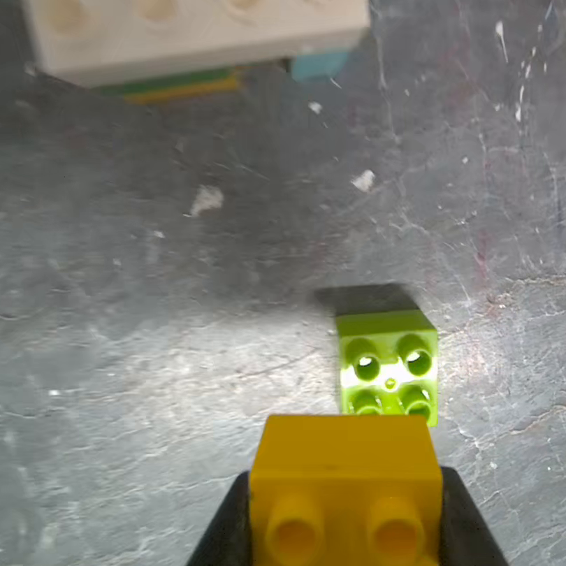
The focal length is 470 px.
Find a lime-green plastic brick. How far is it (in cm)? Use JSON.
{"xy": [386, 342], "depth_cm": 14.8}
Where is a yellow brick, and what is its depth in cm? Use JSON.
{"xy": [344, 476], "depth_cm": 7.5}
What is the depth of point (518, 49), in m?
0.158
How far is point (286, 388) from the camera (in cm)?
16.6
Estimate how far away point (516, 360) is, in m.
0.176
